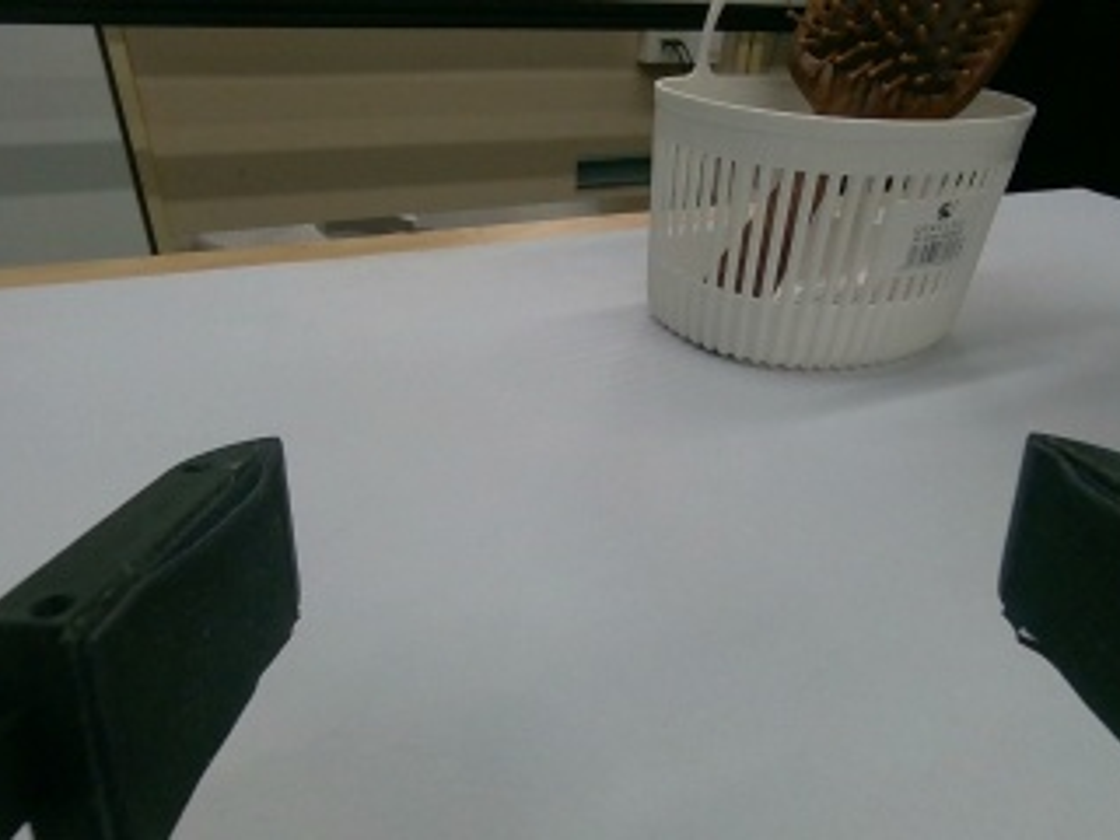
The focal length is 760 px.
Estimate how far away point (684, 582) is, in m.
0.21
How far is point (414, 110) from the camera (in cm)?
137.2
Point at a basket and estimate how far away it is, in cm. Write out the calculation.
Location: (824, 215)
Edge pixels: (654, 204), (981, 239)
Apparent size = √((981 - 654)² + (239 - 204)²) = 329 px
True size ≈ 13.3 cm
Depth = focal length × true size / apparent size = 760 × 13.3 / 329 = 30.7 cm
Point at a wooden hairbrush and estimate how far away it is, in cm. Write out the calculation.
Location: (894, 61)
Edge pixels: (792, 59), (1002, 59)
Apparent size = 1002 - 792 = 210 px
True size ≈ 8.1 cm
Depth = focal length × true size / apparent size = 760 × 8.1 / 210 = 29.3 cm
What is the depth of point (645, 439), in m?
0.27
